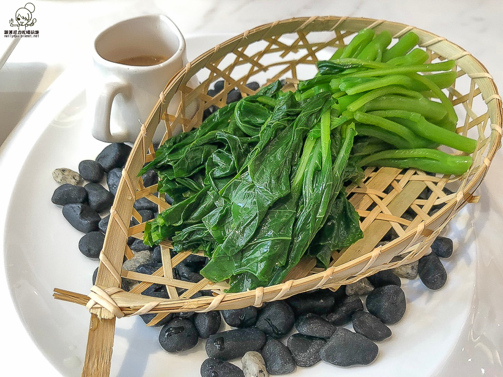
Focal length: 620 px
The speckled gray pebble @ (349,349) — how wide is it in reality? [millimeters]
Around 18 millimeters
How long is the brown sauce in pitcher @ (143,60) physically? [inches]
Around 1.4 inches
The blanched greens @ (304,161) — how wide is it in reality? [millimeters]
Around 100 millimeters
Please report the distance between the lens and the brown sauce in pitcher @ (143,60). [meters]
Around 0.408 meters
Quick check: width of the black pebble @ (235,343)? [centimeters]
Around 1.4 centimeters
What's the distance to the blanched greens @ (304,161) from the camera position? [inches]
Around 13.2 inches
